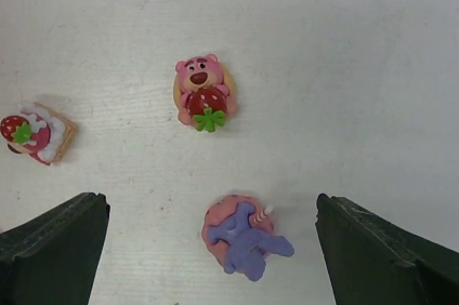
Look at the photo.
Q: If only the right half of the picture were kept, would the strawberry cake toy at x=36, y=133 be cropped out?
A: yes
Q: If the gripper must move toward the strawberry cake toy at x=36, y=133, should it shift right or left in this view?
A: left
